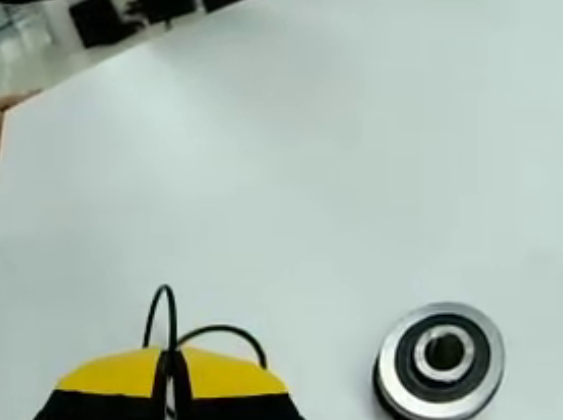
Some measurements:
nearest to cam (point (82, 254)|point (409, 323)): Point (409, 323)
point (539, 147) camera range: 206 millimeters
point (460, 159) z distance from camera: 216 millimeters
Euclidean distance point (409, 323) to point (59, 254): 189 millimeters
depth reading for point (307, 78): 322 millimeters
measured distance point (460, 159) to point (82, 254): 211 millimeters
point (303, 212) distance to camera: 213 millimeters
